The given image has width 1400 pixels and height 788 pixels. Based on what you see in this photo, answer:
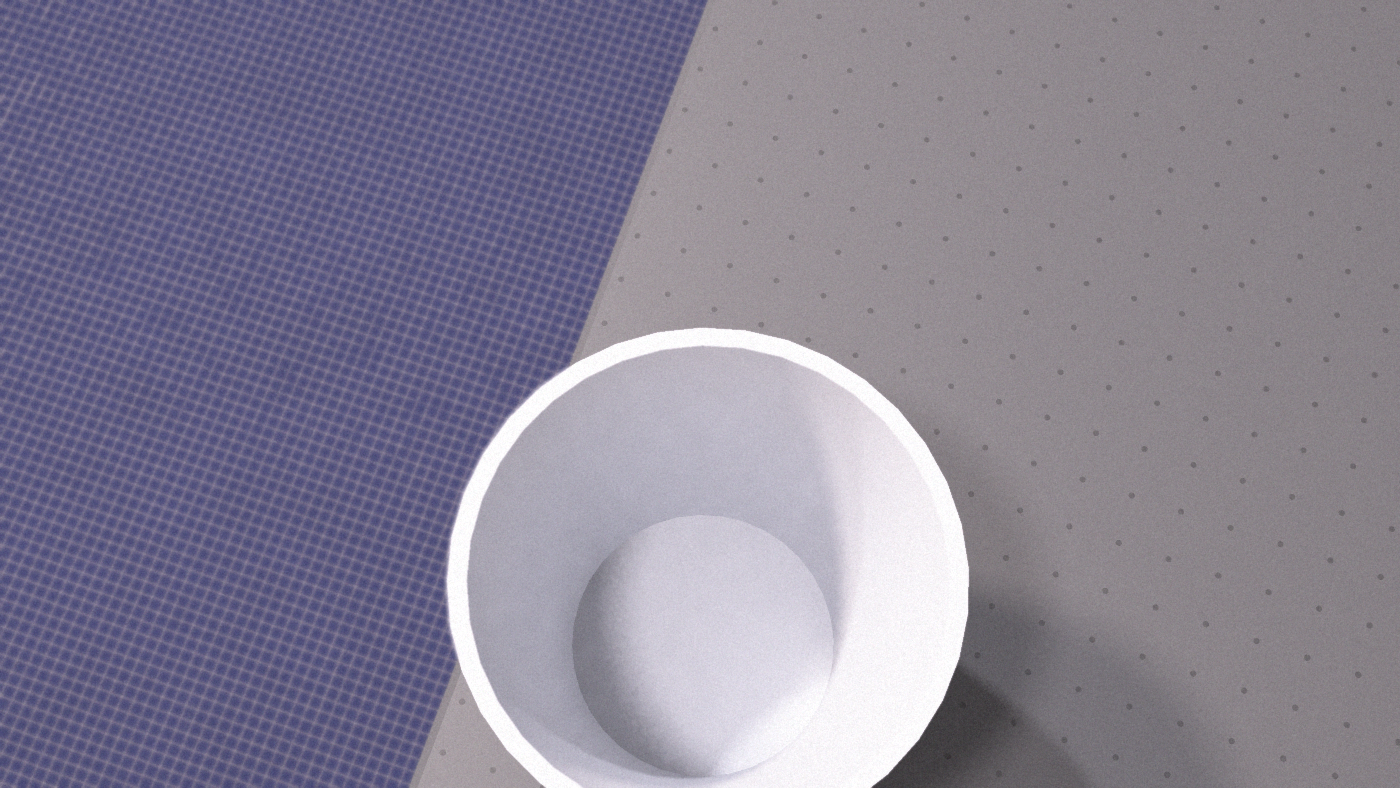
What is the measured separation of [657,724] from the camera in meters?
0.340

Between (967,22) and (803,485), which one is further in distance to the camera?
(967,22)

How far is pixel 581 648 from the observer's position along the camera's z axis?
34.4 centimetres

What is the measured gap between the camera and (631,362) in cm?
28.7

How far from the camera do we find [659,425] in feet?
1.022

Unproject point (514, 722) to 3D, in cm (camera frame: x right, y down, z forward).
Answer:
(-2.9, 5.1, 27.0)

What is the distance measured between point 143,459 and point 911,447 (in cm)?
98.7

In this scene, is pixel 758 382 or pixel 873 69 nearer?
pixel 758 382

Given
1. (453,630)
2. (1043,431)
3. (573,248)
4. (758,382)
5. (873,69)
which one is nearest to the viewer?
(453,630)

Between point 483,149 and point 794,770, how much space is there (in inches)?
38.84

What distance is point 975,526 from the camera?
35.6 centimetres

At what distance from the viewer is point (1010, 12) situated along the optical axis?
39.0 centimetres

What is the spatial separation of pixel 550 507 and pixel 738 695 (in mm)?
61

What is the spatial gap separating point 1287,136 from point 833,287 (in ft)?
0.350

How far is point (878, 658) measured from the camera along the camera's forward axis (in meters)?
0.309

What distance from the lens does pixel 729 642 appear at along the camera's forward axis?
34.5cm

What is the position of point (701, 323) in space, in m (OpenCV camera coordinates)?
(0.000, -0.015, 0.368)
